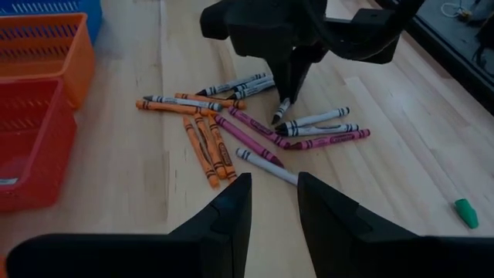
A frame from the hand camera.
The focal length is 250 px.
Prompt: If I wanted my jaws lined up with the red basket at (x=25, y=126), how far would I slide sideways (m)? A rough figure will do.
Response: Left by 0.24 meters.

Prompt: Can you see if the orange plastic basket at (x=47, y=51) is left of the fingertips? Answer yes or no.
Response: Yes.

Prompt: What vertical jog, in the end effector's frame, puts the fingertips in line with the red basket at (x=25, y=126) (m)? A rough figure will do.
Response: Down by 0.02 meters.

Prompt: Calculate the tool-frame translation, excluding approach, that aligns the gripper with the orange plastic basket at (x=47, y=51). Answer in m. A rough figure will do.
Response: Left by 0.27 meters / up by 0.05 meters.

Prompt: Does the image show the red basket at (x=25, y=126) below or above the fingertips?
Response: Above.

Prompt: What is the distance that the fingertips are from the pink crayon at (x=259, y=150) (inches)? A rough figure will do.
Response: 6 inches.

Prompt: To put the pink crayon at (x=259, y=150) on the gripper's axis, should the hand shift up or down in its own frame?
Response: Down.

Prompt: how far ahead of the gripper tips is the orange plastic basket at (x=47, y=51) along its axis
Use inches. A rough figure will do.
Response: 9 inches.

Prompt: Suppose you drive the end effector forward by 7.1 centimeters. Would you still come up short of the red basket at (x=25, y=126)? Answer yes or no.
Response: Yes.

